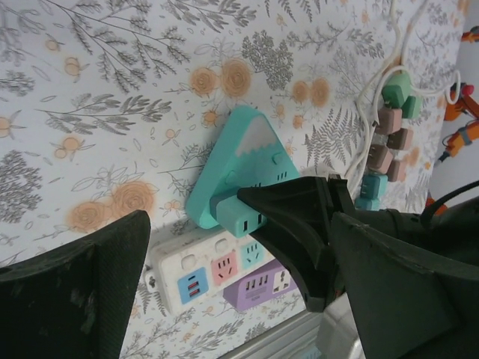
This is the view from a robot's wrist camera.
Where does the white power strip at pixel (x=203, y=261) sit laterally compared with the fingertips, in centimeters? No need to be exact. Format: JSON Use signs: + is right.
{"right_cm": -4}

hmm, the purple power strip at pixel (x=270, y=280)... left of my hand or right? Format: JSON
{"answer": "right"}

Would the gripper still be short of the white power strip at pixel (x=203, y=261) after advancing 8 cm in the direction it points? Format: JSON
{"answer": false}

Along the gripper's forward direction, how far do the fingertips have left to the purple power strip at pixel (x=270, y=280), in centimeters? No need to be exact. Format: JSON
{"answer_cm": 7}

